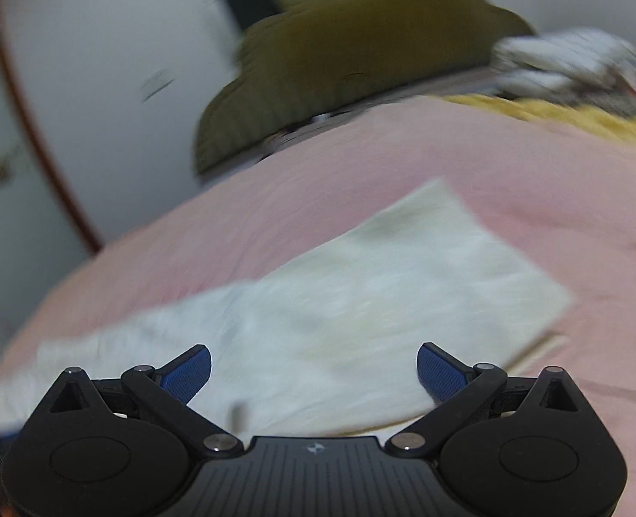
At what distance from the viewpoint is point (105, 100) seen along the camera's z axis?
1239 millimetres

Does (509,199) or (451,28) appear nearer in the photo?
(509,199)

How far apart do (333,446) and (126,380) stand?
61 millimetres

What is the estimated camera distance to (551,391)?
0.232 ft

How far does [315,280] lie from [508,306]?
0.139 metres

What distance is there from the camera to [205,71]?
4.224 ft

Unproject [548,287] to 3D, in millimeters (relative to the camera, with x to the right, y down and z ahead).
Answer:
(133, 15, 149)

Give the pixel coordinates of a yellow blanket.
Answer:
(575, 114)

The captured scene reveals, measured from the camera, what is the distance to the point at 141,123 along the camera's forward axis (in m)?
1.337

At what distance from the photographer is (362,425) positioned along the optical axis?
13.9cm

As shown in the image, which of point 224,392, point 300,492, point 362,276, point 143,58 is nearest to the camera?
point 300,492

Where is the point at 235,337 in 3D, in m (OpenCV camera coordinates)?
(-0.062, 0.059, 0.230)

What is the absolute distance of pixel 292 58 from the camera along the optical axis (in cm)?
127.4

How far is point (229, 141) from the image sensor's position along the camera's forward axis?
4.643 feet

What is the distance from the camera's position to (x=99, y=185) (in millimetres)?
1426

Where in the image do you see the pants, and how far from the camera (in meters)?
(361,303), 0.207 meters

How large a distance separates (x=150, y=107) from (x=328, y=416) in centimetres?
166.5

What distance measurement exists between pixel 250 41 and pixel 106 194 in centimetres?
109.3
